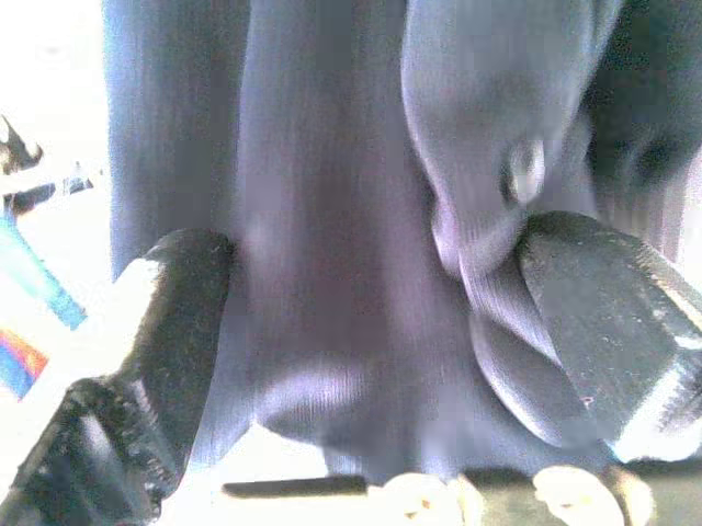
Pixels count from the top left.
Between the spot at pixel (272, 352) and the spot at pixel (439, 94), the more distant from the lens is the spot at pixel (272, 352).
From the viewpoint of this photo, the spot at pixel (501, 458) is 106 mm away.
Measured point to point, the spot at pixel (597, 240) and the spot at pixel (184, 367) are 71 mm apart.
